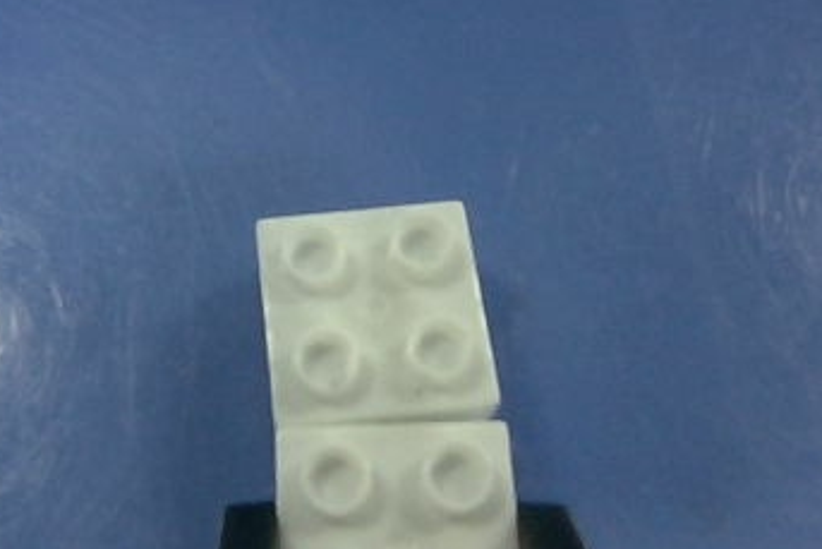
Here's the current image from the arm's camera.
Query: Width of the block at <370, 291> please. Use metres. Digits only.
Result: 0.031
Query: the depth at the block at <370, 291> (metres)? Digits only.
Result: 0.160
